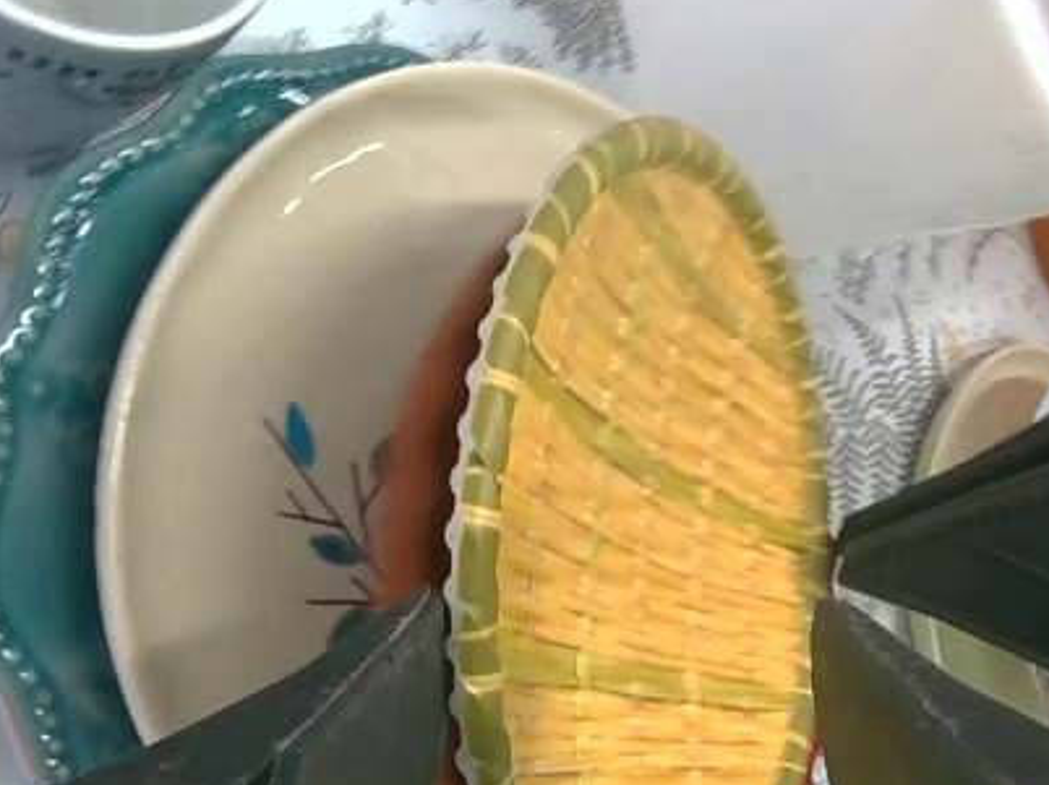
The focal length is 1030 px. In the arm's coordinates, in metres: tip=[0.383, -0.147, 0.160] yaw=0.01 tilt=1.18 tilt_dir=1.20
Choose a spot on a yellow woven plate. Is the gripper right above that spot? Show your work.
Yellow woven plate: pixel (640, 530)
Going straight down, the gripper lands at: (258, 629)
Error right in the picture ≈ 0.056 m
Error up in the picture ≈ 0.022 m
Picture right, in the arm's axes = (cos(yaw), sin(yaw)) = (cos(0.01), sin(0.01)) = (1.000, 0.010)
Picture up, in the arm's axes = (-sin(yaw), cos(yaw)) = (-0.010, 1.000)
Move = error right × picture right + error up × picture up = 0.056 × (1.000, 0.010) + 0.022 × (-0.010, 1.000) = (0.056, 0.023) m
Goal = tip + move = (0.383, -0.147) + (0.056, 0.023) = (0.439, -0.124) m
Length of the move = √(0.056² + 0.023²) = 0.061 m
Lined up (within 0.02 m)? 0.061 ≥ 0.02, so no
